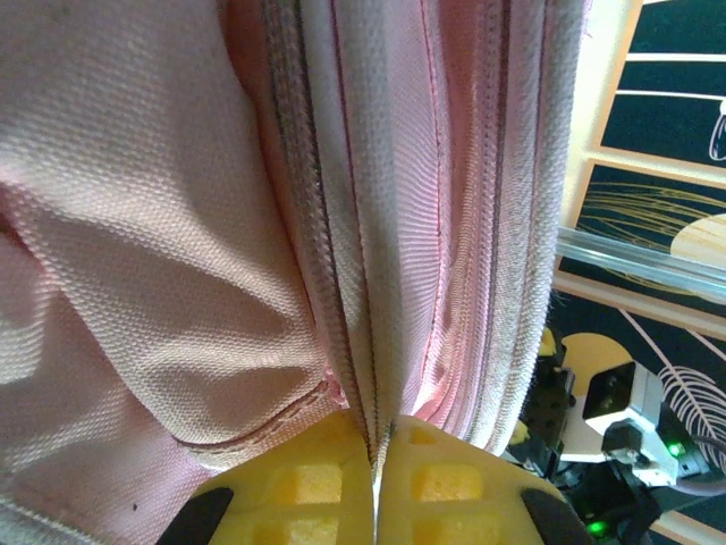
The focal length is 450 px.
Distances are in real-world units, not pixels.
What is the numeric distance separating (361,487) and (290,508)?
10mm

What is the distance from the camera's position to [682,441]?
0.331 m

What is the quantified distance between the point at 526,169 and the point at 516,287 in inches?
0.99

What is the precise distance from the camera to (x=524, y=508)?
59mm

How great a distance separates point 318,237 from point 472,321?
4.7 centimetres

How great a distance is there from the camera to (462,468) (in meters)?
0.071

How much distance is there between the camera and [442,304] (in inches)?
3.96

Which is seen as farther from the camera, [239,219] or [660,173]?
[660,173]

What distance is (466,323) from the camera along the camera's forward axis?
10.1cm

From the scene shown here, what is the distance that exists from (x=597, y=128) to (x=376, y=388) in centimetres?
72.3

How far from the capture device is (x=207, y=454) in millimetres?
87

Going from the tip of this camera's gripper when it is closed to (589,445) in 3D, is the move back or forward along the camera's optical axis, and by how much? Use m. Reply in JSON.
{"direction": "forward", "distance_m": 0.215}

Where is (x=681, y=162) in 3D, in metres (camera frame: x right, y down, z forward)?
(0.468, -0.164, 0.649)

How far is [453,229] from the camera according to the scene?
0.093m

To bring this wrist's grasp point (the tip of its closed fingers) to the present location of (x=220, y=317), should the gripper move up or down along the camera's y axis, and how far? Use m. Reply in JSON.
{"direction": "up", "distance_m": 0.027}

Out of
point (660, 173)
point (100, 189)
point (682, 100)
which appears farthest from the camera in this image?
point (660, 173)

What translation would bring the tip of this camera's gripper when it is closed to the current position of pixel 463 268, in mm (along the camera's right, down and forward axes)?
(20, -36, 2)

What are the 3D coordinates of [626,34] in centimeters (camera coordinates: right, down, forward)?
(31.5, -28.5, 52.6)

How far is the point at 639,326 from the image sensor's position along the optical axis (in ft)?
2.764

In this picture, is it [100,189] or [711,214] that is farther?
[711,214]

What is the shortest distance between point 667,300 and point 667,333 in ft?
0.215

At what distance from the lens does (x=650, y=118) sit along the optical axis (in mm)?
609

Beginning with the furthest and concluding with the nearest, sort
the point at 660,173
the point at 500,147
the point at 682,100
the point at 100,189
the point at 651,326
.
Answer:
the point at 651,326 → the point at 660,173 → the point at 682,100 → the point at 500,147 → the point at 100,189

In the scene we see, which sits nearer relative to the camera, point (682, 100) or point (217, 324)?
point (217, 324)

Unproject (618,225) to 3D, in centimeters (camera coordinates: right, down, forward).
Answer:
(48.3, -9.3, 83.5)

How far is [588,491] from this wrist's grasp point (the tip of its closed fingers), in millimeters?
348
